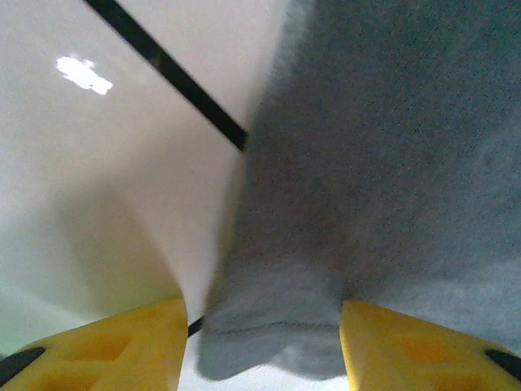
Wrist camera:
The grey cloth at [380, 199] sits 5 centimetres from the gripper's fingertips.
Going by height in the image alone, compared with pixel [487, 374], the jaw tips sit higher.
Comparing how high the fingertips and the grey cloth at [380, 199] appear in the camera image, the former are lower.
